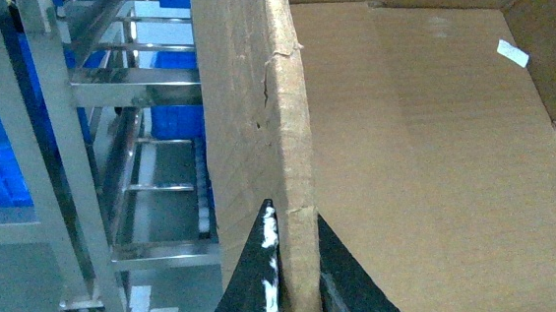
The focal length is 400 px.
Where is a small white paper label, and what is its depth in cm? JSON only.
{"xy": [507, 50], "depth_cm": 36.1}
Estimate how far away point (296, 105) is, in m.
0.079
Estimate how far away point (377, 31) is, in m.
0.336
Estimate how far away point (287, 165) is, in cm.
7.7
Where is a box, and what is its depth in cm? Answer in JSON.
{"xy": [425, 166], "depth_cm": 29.4}
